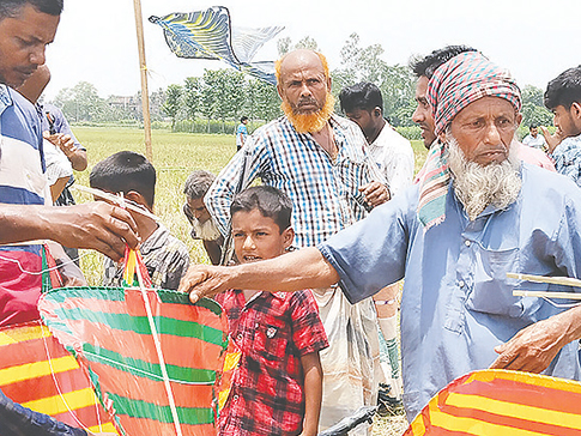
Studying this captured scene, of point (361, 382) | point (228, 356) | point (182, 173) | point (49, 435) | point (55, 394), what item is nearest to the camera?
point (49, 435)

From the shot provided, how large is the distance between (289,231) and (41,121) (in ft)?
3.21

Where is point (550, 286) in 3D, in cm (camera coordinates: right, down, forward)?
(74, 20, 252)

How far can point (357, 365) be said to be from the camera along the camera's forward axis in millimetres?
4429

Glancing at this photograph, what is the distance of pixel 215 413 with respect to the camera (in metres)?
2.88

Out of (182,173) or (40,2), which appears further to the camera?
(182,173)

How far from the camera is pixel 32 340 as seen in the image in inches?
103

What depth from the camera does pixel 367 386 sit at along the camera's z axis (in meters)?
4.51

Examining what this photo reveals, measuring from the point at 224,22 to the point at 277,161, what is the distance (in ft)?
8.70

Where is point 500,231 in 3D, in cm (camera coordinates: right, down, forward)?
(58, 4, 249)

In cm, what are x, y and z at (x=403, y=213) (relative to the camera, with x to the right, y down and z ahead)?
(34, -1, 271)

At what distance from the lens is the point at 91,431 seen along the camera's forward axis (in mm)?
2666

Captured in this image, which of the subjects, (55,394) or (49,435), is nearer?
(49,435)

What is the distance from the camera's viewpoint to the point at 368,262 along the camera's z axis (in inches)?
106

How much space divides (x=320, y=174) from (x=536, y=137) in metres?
14.8

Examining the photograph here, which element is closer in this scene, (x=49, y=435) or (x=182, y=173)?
(x=49, y=435)

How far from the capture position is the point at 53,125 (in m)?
5.15

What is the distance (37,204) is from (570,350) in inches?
67.8

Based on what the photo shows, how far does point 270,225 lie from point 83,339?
1.13 m

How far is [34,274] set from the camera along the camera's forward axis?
2.84m

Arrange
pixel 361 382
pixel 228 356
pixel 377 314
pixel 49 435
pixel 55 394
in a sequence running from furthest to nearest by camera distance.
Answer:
pixel 377 314 > pixel 361 382 > pixel 228 356 > pixel 55 394 > pixel 49 435

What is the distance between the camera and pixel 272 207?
3424mm

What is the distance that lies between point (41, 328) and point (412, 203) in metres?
1.15
